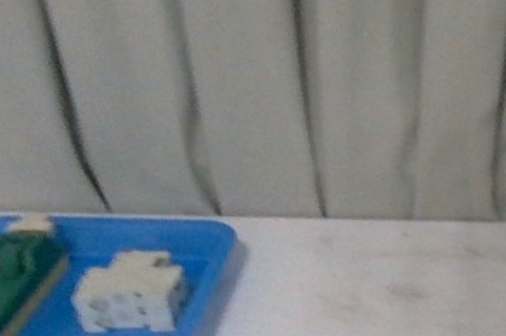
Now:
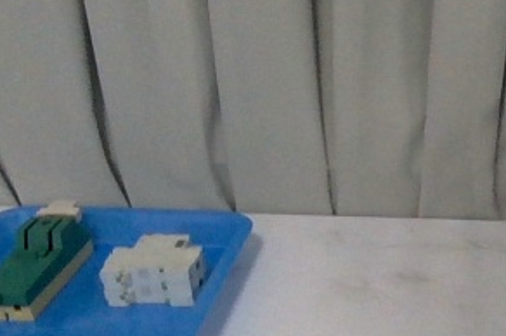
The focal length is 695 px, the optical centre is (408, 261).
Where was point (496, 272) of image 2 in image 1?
[495, 286]
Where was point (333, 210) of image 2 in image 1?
[323, 212]
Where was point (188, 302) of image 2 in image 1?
[168, 327]
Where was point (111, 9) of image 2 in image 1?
[75, 8]
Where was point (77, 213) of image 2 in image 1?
[49, 228]
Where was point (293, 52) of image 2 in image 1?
[275, 52]
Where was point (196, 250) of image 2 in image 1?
[175, 271]
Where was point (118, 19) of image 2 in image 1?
[83, 19]
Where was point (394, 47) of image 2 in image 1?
[384, 45]
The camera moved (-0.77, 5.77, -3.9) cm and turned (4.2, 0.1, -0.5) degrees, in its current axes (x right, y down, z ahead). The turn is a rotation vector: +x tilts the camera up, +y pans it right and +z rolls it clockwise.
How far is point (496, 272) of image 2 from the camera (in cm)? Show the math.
Match in image 1: (495, 286)
Lens distortion: small
Corrected for the turn = (495, 286) rotated by (-4.2, -0.1, 0.5) degrees = (494, 338)
Shift in y = 338 − 272 = 66 px
Pixels from centre = 338 − 261 = 77 px
Depth = (focal length × move down − pixels from centre × move ahead) / shift = (695 × 5.77 − 77 × (-3.9)) / 66 = (4010.15 − (-300.3)) / 66 = 4310.45 / 66 = 65.3 cm
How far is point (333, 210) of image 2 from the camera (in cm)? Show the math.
Match in image 1: (323, 212)
Lens distortion: small
Corrected for the turn = (323, 212) rotated by (-4.2, -0.1, 0.5) degrees = (322, 262)
Shift in y = 262 − 210 = 52 px
Pixels from centre = 262 − 261 = 1 px
Depth = (focal length × move down − pixels from centre × move ahead) / shift = (695 × 5.77 − 1 × (-3.9)) / 52 = (4010.15 − (-3.9)) / 52 = 4014.05 / 52 = 77.2 cm
